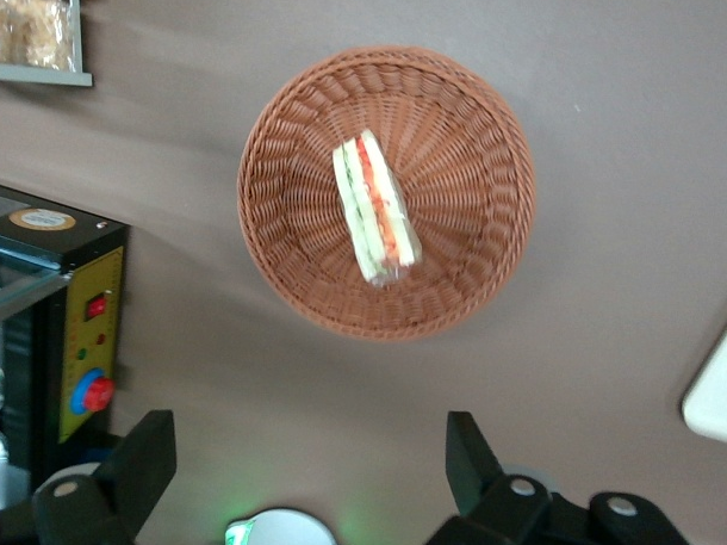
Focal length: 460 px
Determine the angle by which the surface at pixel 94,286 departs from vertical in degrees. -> 0°
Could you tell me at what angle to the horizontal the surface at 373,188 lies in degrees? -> 42°
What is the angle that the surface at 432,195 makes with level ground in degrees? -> 9°
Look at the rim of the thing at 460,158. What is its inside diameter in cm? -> 27.4 cm
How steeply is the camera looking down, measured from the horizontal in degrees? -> 69°
